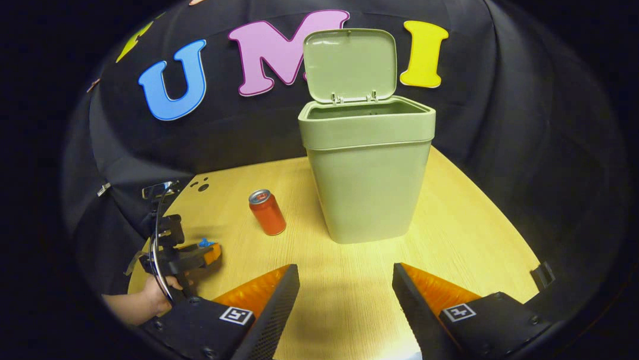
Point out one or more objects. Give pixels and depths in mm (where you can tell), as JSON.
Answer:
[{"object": "bin", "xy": [368, 173], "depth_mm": 268}, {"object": "can", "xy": [267, 212], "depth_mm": 397}, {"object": "paper", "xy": [204, 243]}]

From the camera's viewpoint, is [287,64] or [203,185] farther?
[203,185]

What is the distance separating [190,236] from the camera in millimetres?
466

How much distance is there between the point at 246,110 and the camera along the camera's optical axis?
570 millimetres

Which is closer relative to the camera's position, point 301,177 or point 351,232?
point 351,232

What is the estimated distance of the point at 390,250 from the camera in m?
0.340

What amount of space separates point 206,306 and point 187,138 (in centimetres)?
77.5

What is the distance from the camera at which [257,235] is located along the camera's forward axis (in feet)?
1.449

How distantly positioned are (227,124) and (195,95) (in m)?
0.185

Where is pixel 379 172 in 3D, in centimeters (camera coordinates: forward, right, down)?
(26.7, 8.5, -1.3)

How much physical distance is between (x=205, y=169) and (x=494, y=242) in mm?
1071

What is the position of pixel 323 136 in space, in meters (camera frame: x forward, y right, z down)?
(0.236, 0.004, -0.062)

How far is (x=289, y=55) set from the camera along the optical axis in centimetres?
43.4

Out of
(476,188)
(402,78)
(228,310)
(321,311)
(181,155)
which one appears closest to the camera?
(228,310)

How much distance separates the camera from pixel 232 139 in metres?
0.660

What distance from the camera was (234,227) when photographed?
0.480 meters

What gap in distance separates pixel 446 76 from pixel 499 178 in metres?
0.528

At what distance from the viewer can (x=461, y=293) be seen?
0.070 metres
